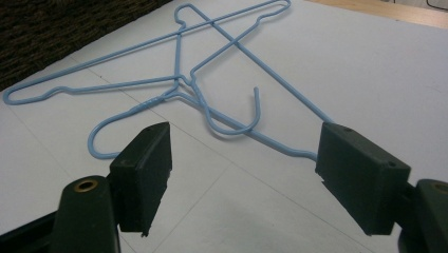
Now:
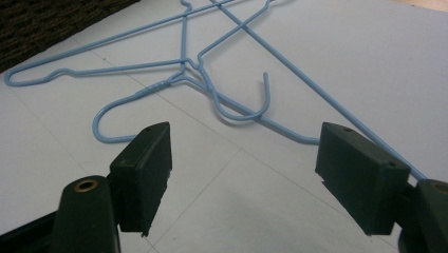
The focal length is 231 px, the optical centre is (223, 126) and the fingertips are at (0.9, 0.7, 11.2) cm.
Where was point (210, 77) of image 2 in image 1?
[203, 93]
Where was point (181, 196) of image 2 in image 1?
[173, 211]
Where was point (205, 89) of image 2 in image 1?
[197, 104]
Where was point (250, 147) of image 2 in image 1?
[241, 160]
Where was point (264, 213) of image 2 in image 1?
[255, 226]
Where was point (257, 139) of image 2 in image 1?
[248, 153]
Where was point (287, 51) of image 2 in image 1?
[278, 66]
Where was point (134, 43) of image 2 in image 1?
[130, 61]
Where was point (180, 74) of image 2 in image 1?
[173, 90]
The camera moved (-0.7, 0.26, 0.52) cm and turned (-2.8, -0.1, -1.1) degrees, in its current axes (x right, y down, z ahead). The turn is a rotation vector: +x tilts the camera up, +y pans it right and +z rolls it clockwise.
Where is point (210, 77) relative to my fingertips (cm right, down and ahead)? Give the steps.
In image 1: (203, 93)
Lens distortion: small
With the camera's turn undone = (203, 93) rotated by (2.8, 0.1, 1.1) degrees = (204, 81)
Disparity in x = 204 - 210 = -6 px, too small to triangulate
Depth ≈ 23.8 cm
Right of the camera = (x - centre x) * depth / focal length = (210 - 223) * 23.8 / 231 = -1.3 cm
Down from the camera = (y - centre y) * depth / focal length = (77 - 126) * 23.8 / 231 = -5.0 cm
Offset = (right, down, depth) - fingertips = (-1.3, -5.0, 23.8) - (0.9, 0.7, 11.2) = (-2.2, -5.7, 12.6) cm
Between the fingers? no
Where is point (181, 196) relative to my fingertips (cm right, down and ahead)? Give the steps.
In image 1: (173, 211)
Lens distortion: small
With the camera's turn undone = (173, 211) rotated by (2.8, 0.1, 1.1) degrees = (173, 197)
Disparity in x = 173 - 181 = -8 px, too small to triangulate
Depth ≈ 16.4 cm
Right of the camera = (x - centre x) * depth / focal length = (181 - 223) * 16.4 / 231 = -3.0 cm
Down from the camera = (y - centre y) * depth / focal length = (196 - 126) * 16.4 / 231 = 5.0 cm
Offset = (right, down, depth) - fingertips = (-3.0, 5.0, 16.4) - (0.9, 0.7, 11.2) = (-3.9, 4.3, 5.2) cm
Between the fingers? no
